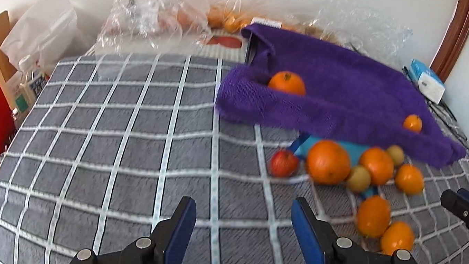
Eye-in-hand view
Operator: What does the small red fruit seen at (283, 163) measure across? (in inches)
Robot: I'd estimate 1.0 inches.
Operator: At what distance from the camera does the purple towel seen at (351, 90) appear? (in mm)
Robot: I'd estimate 290 millimetres.
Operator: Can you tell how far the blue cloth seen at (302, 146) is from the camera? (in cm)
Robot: Its depth is about 20.2 centimetres.
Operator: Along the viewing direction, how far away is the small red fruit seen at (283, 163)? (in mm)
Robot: Roughly 168 millimetres.
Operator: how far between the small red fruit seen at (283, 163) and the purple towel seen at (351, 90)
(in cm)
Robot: 20.7 centimetres or so.
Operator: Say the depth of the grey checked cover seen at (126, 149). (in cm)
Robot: Roughly 16.6 centimetres from the viewpoint.
